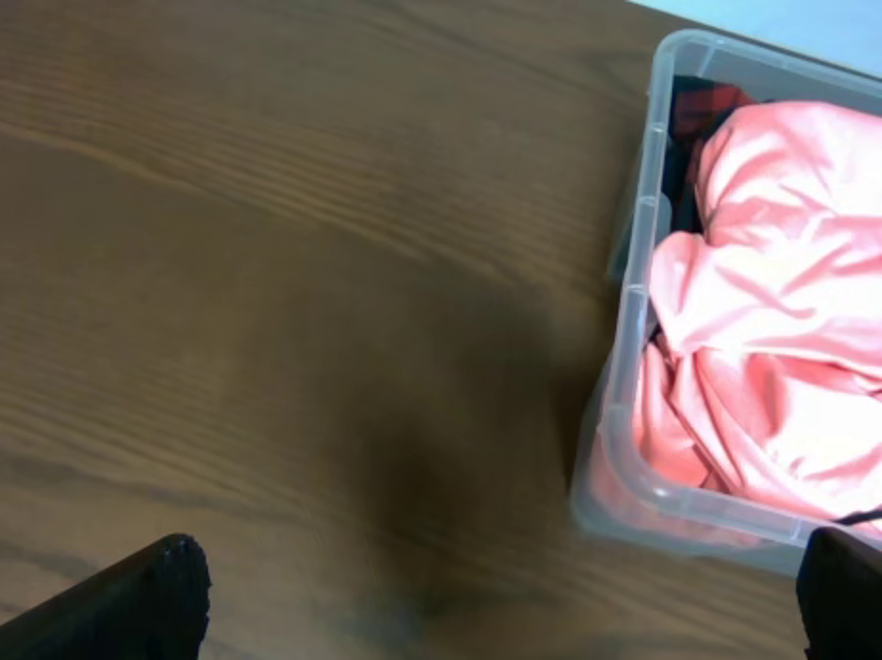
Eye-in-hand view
Operator: Tell the distance of the fingers tips to the coral-pink cloth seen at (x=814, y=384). [centimetres]
Robot: 19.3 cm
